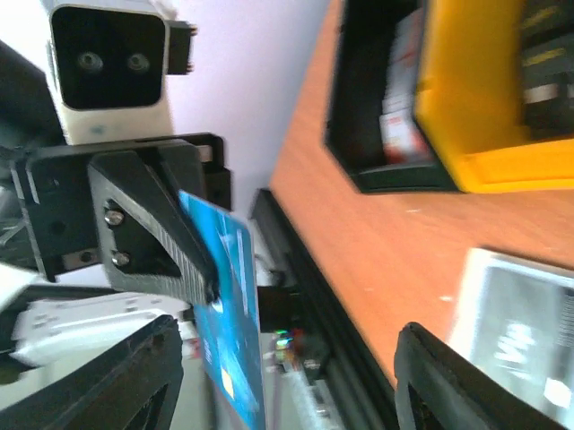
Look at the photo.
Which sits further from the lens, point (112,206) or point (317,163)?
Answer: Point (317,163), I'd say.
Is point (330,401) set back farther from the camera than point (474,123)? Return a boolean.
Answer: true
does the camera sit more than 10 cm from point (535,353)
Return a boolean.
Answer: true
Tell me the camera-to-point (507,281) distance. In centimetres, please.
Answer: I'd say 22.4 cm.
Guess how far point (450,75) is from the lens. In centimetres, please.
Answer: Somewhere near 20.5 cm.
